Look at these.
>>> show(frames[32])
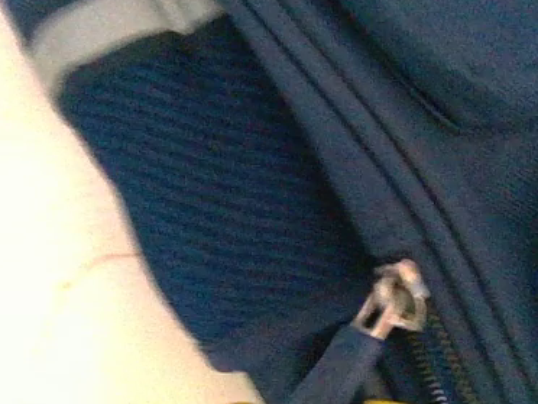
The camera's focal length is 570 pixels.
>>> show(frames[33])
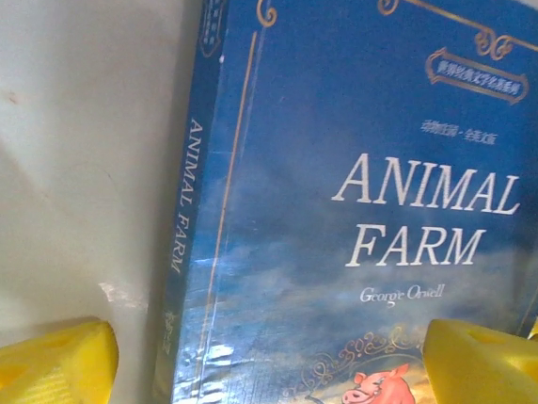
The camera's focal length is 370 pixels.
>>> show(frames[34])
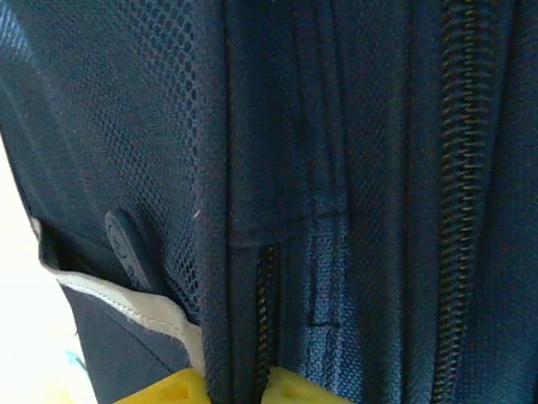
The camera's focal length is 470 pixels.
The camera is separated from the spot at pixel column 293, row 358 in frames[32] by 125 mm.
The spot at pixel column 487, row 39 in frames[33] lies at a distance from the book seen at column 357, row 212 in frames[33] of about 54 mm.
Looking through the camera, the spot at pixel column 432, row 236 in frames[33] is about 110 mm away.
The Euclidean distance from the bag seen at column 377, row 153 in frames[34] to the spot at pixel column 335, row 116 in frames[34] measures 11 mm.
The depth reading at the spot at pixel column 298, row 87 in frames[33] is 76 mm.
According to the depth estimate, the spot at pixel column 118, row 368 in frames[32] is 157 mm from the camera.
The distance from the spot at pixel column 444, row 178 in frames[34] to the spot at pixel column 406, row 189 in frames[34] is 7 mm.
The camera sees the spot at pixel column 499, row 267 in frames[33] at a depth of 131 mm.
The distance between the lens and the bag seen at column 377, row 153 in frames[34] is 93 mm.
